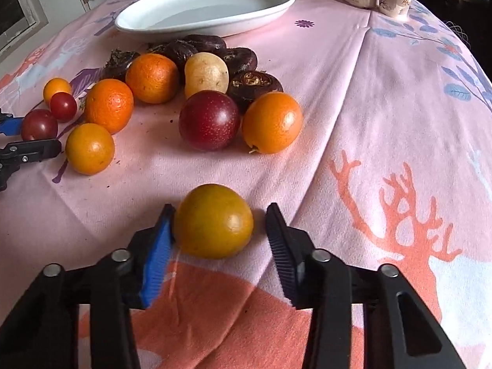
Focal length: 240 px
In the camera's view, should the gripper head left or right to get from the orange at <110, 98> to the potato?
right
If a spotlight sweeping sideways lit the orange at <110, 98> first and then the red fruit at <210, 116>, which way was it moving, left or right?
right
